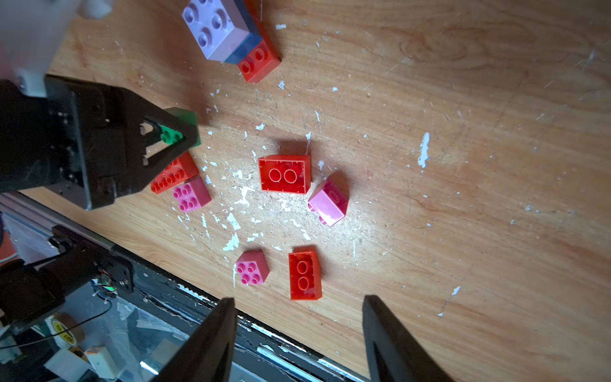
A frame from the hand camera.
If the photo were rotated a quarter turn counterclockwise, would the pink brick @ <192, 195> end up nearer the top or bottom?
Bottom.

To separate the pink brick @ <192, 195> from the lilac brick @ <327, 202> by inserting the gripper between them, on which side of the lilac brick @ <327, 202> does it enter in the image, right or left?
Left.

